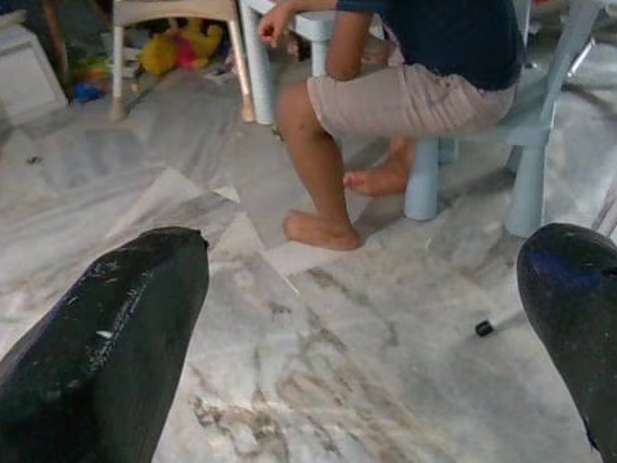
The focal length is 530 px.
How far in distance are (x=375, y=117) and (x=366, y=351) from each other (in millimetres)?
450

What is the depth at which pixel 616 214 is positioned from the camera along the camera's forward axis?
89.1cm

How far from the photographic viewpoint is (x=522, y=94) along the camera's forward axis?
1134mm

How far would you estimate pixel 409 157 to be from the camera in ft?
4.104

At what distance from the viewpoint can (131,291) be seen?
0.072 meters

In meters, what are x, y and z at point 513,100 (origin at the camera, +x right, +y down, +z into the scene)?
(0.406, -0.258, 1.015)

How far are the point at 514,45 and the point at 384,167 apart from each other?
465 millimetres

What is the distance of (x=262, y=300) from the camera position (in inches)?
45.66

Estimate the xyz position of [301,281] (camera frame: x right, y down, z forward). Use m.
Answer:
(-0.014, 0.112, 1.184)

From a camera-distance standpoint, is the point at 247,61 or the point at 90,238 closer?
the point at 90,238

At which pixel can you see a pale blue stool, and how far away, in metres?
(530, 183), 1.107 metres

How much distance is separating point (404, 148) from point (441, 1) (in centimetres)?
43.7

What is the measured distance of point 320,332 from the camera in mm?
1073

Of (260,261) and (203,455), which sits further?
(260,261)

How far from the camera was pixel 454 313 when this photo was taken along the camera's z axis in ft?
3.483

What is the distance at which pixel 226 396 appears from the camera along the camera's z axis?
0.994 meters

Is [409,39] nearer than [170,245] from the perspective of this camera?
No

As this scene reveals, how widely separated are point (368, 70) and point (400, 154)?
0.348m
